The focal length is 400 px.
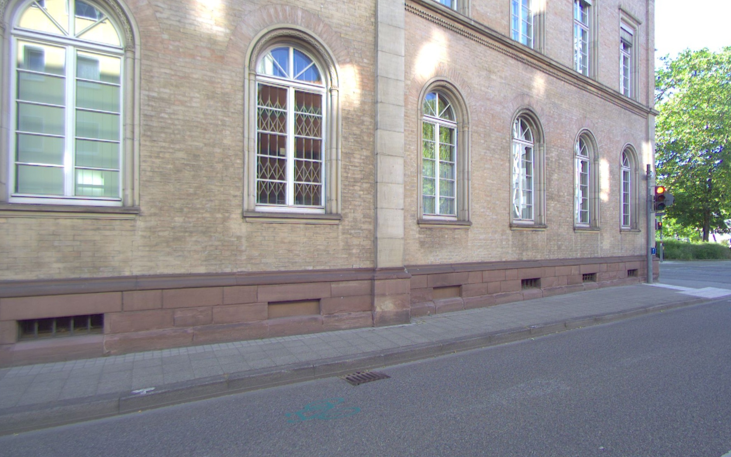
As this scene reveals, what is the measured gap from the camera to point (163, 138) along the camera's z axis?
5.55 m

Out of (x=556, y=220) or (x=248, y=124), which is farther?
(x=556, y=220)

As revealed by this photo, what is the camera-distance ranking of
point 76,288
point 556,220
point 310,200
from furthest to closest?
point 556,220
point 310,200
point 76,288

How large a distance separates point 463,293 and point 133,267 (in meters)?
6.09

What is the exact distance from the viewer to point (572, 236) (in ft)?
37.2

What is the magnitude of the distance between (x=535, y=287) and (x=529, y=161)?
3.16 metres

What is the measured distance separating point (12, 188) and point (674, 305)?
12.7 m

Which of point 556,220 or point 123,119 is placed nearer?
point 123,119

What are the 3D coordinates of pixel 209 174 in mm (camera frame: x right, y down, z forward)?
(-2211, -741, 5813)

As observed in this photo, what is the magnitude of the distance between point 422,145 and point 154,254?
555 centimetres

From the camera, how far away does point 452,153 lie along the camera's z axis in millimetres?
8790

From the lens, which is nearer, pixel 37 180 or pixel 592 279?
pixel 37 180

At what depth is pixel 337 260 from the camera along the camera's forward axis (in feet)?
21.9

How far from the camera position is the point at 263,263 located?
6146 millimetres

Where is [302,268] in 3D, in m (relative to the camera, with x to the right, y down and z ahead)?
(-0.99, 0.61, 6.43)

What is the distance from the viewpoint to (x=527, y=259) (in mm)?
10043

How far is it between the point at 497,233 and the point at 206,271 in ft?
21.1

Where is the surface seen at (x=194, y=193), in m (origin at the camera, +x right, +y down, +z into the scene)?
(-2.39, -0.48, 5.73)

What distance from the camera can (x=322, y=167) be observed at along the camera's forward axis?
267 inches

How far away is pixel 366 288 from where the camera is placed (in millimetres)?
6794

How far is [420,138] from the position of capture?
28.2 feet

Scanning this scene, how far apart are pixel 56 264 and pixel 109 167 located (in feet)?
4.36

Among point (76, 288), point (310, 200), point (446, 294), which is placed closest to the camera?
point (76, 288)
